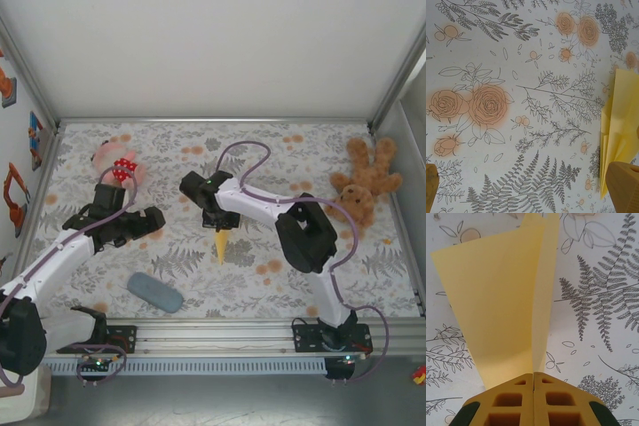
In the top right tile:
- gripper tip distance to the yellow paper at (x=626, y=119) (mm): 247
